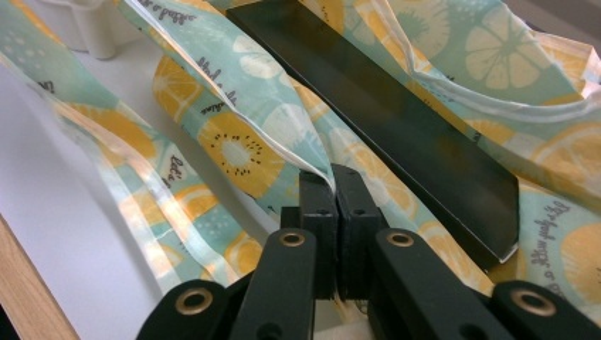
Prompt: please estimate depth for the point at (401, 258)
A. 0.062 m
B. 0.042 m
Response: A

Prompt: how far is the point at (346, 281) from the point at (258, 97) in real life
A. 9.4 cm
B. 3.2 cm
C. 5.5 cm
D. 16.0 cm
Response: C

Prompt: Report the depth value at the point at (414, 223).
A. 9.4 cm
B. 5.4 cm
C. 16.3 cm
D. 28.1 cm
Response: A

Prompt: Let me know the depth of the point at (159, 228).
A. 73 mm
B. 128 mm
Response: B

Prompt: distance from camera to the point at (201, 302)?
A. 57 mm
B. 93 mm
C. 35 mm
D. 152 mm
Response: A

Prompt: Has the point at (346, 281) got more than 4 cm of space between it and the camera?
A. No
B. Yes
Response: B

